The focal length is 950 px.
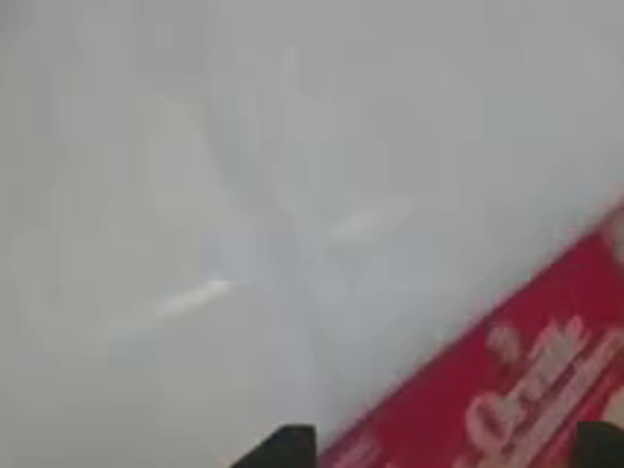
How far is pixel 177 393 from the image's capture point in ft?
0.969

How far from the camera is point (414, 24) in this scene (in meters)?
0.338

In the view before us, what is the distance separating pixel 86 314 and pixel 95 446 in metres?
0.041

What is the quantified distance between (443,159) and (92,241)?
12.1 centimetres

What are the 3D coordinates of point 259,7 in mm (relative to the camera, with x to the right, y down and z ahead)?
(-18, -77, 329)

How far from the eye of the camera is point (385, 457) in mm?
289

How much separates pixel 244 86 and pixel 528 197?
105 millimetres

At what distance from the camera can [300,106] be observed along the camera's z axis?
324mm

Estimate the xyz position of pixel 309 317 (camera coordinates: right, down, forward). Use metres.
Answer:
(-0.001, 0.027, 0.308)

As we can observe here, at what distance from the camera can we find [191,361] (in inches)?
11.76

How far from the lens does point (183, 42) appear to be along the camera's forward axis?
1.055ft

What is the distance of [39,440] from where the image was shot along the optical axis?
285 mm

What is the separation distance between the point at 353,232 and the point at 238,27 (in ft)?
0.260

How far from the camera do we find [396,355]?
1.020ft

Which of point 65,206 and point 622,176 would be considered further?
point 622,176

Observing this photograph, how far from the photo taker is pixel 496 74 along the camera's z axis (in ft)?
1.116

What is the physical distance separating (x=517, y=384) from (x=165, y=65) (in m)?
0.155

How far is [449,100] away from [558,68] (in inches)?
1.74

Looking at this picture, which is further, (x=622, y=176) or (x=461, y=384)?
(x=622, y=176)

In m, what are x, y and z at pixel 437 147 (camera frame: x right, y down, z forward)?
(0.044, -0.029, 0.330)

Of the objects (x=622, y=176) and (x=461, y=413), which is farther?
(x=622, y=176)
